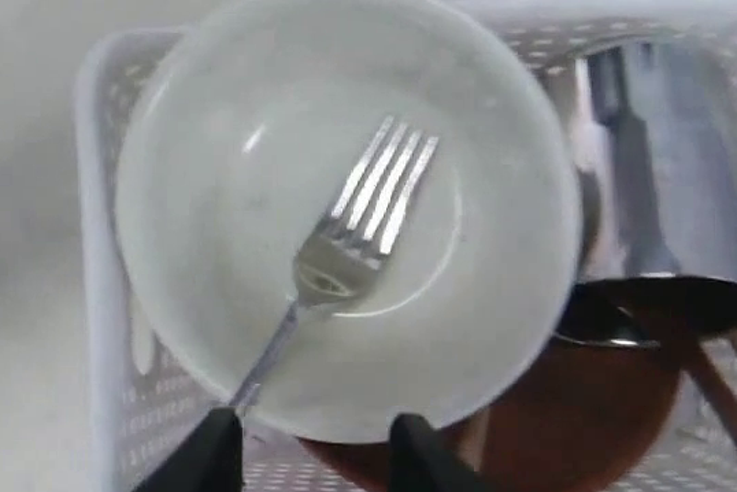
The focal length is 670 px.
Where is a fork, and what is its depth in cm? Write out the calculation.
Position in the image: (340, 262)
Edges: (299, 251), (366, 295)
Span in the image = √((366 − 299)² + (295 − 251)²) = 80 px
True span ≈ 2.7 cm
Distance = focal length × true span / span in the image = 670 × 2.7 / 80 = 22.6 cm
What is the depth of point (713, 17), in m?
0.19
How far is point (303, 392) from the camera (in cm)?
20.6
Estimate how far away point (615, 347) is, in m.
0.22
